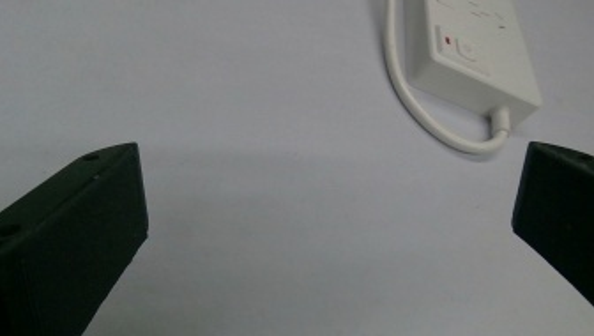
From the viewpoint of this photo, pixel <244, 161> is 17 centimetres away.
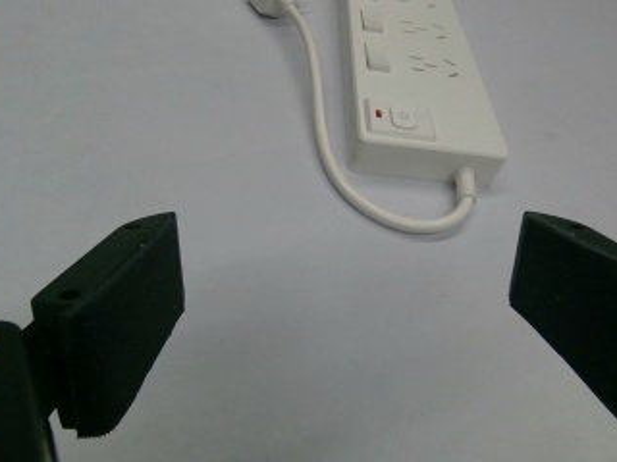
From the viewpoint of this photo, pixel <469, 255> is 21 centimetres away.
